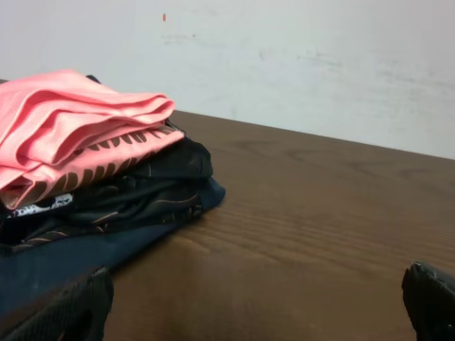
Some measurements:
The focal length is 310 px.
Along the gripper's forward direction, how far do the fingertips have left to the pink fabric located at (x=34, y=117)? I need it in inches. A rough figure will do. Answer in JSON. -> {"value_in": 5}
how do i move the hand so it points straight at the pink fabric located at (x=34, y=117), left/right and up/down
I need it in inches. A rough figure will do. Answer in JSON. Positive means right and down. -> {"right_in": -6, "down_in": -1}
